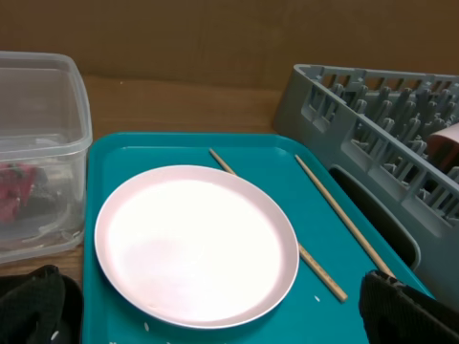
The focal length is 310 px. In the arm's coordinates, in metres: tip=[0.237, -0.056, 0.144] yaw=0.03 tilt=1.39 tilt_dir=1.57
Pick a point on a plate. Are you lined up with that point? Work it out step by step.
Plate: pixel (198, 252)
Going straight down, the gripper lands: below the picture
Error right in the picture ≈ 0.016 m
Error up in the picture ≈ 0.129 m
Picture right, in the arm's axes = (cos(yaw), sin(yaw)) = (cos(0.03), sin(0.03)) = (1.000, 0.030)
Picture up, in the arm's axes = (-sin(yaw), cos(yaw)) = (-0.030, 1.000)
Move = error right × picture right + error up × picture up = 0.016 × (1.000, 0.030) + 0.129 × (-0.030, 1.000) = (0.012, 0.129) m
Target = tip + move = (0.237, -0.056) + (0.012, 0.129) = (0.249, 0.073) m
Length of the move = √(0.012² + 0.129²) = 0.130 m
Lined up (within 0.02 m)? 0.130 ≥ 0.02, so no
